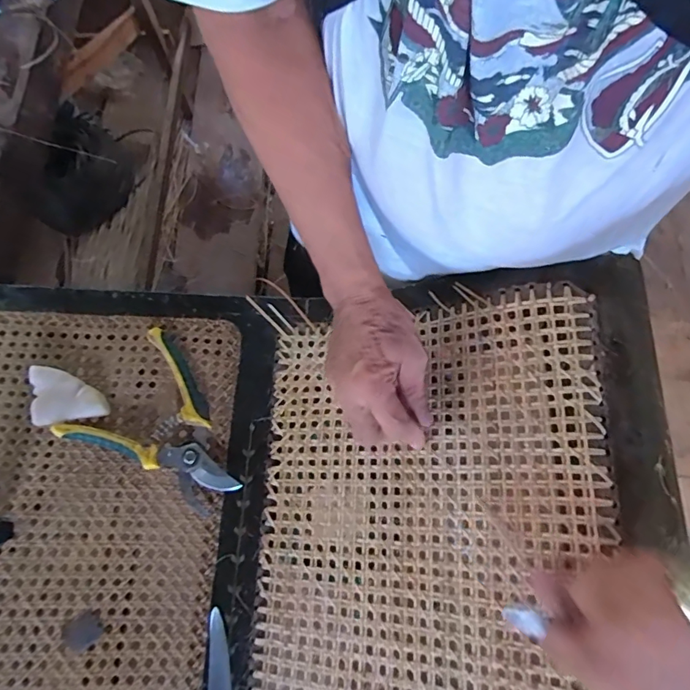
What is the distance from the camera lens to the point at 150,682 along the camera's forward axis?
412 mm

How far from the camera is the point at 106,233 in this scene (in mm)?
1299

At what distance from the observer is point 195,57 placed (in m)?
1.464

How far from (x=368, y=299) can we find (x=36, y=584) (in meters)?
0.402

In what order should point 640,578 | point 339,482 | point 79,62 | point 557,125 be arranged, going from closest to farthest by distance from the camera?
point 557,125, point 640,578, point 339,482, point 79,62

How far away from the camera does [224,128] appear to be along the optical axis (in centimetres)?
145.2

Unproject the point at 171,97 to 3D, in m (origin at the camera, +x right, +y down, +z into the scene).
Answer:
(-0.478, -0.681, 1.286)

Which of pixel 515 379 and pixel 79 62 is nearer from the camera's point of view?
pixel 515 379

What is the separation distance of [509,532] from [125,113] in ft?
5.543

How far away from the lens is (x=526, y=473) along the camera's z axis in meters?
0.378

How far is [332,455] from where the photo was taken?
45.6 cm

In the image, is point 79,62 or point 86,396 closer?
point 86,396

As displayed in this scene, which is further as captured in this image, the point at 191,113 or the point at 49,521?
the point at 191,113

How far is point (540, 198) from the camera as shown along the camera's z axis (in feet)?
0.935

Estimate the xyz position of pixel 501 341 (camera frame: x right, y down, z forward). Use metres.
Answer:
(0.139, -0.003, 0.416)

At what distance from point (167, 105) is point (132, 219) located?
324 mm

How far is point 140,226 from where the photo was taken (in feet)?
4.257

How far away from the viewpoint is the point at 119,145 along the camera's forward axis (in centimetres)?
130.9

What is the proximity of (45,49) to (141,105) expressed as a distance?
3.071 ft

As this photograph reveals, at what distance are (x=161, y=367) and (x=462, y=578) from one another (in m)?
0.354

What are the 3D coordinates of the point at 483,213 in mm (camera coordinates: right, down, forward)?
(93, -88, 312)

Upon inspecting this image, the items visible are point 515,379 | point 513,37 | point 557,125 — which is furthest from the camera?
point 515,379

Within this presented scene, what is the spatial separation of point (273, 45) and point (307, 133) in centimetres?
6.3
